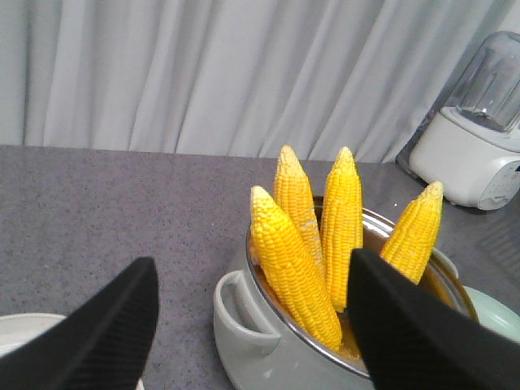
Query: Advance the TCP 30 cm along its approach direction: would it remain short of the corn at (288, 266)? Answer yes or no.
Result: No.
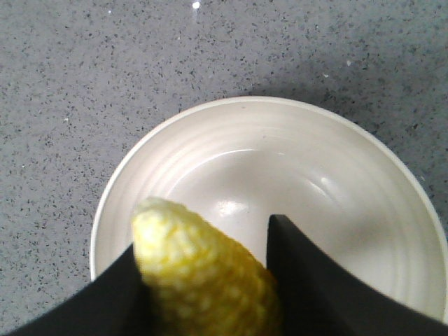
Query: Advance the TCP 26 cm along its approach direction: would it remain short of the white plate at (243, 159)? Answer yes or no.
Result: No.
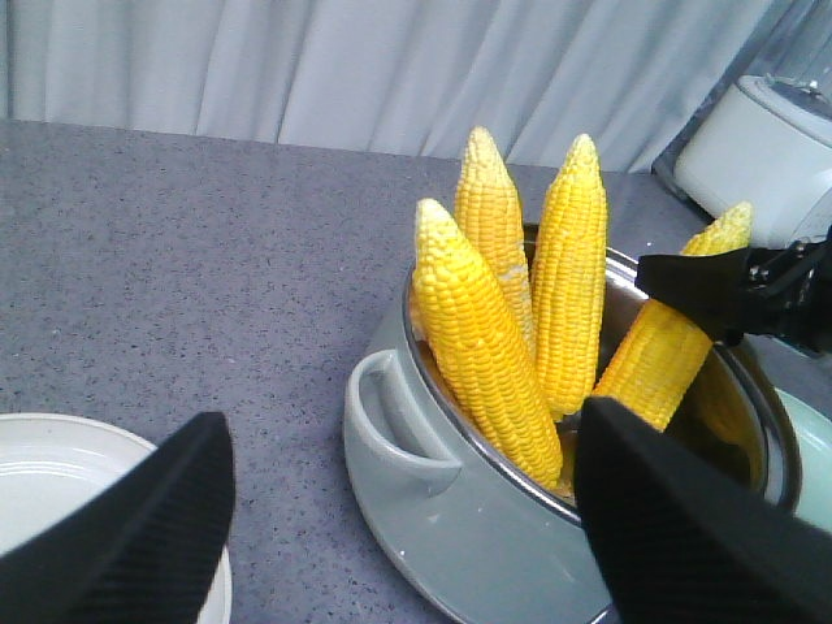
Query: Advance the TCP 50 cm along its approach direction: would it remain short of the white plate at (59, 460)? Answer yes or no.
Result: No.
